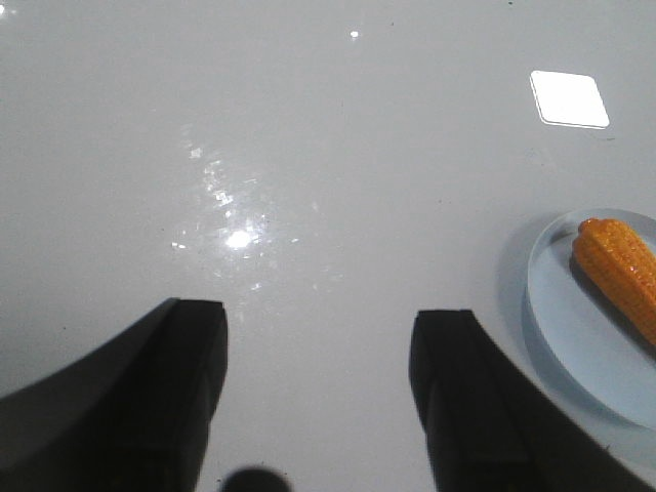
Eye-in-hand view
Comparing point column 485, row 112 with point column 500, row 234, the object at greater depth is point column 485, row 112.
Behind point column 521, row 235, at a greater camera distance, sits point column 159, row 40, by 7.0 centimeters.
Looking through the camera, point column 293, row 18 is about 55.3 centimeters away.
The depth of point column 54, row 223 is 38.5 centimeters.
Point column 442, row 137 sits 48.7 centimeters from the camera.
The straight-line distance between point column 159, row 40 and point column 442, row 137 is 29.8 centimeters.
